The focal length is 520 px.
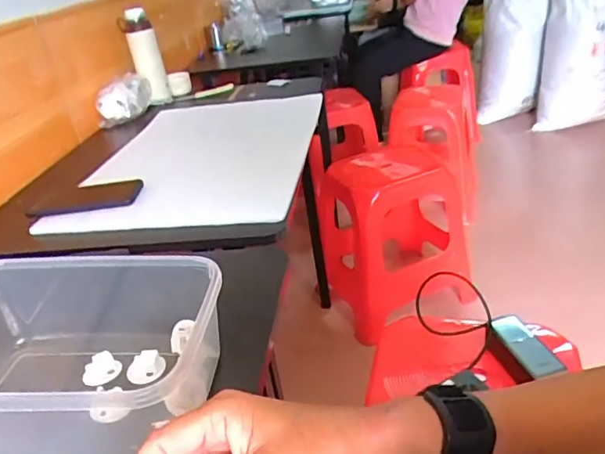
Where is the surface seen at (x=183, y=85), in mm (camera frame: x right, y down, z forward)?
(-294, -350, 1284)

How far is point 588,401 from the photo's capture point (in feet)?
1.020

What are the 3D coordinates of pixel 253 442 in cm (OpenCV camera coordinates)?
(-2.5, 11.0, 26.5)

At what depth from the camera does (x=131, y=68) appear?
122.5 centimetres

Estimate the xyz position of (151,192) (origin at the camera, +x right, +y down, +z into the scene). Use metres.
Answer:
(-0.407, -0.092, 1.400)

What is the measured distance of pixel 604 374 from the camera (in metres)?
0.336

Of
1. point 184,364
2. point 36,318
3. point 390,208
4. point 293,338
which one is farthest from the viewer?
point 293,338

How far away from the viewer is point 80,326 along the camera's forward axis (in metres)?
0.522

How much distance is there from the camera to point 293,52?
1436 mm

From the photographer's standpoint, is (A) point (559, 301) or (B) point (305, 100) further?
(A) point (559, 301)

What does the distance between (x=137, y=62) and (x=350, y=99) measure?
3.250 ft

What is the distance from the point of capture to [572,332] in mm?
1894

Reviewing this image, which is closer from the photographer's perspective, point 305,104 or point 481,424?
point 481,424

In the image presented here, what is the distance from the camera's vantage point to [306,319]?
163.2cm

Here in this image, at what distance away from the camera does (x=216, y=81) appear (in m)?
1.523

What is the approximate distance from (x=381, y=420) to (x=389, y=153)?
133.3cm

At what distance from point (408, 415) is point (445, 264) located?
1278 mm

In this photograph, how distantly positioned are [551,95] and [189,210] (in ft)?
6.689

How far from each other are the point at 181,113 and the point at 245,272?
655 mm

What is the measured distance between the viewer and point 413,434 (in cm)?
27.7

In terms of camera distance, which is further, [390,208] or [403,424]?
[390,208]

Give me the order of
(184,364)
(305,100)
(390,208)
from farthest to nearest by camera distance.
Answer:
(390,208) > (305,100) > (184,364)

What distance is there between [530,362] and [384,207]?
0.754 meters
